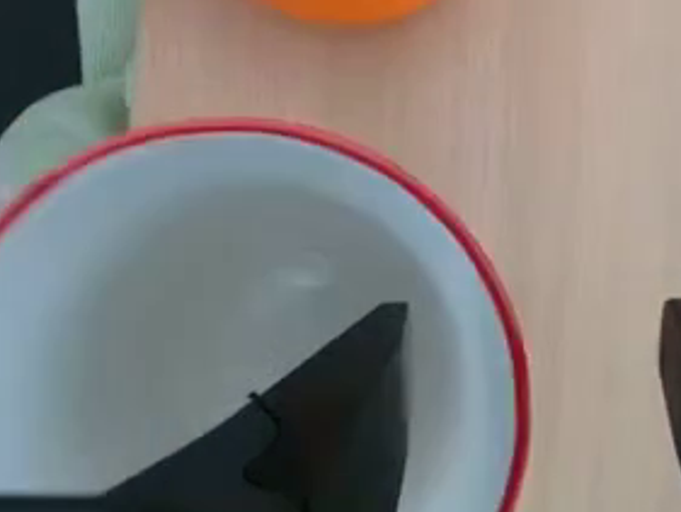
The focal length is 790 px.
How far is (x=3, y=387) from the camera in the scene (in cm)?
12.4

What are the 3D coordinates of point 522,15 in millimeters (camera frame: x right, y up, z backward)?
(53, 70, -218)

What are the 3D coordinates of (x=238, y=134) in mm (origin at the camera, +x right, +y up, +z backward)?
(-14, 18, -115)

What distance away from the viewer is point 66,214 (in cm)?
12.0

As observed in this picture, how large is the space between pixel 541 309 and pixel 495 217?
0.03 meters

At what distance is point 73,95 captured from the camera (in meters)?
0.32

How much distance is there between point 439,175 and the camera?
22.0cm

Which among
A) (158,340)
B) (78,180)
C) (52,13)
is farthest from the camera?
(52,13)

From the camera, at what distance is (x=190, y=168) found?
0.12m

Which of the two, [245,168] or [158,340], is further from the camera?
[158,340]

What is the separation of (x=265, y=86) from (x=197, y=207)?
3.69 inches

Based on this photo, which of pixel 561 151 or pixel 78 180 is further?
pixel 561 151

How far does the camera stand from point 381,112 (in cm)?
21.8

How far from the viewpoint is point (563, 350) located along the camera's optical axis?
0.22m

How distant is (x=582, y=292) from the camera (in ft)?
0.72

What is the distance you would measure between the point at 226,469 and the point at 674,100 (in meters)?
0.20

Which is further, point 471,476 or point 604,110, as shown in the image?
point 604,110

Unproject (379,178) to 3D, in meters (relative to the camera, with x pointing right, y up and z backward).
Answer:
(0.006, 0.011, -0.115)

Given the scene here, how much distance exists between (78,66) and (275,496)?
0.34 m

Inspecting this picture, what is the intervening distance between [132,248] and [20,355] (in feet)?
0.07

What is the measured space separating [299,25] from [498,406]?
13.7cm

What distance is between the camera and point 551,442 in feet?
0.73

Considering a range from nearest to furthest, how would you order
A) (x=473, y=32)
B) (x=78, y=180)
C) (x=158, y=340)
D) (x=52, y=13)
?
(x=78, y=180) < (x=158, y=340) < (x=473, y=32) < (x=52, y=13)
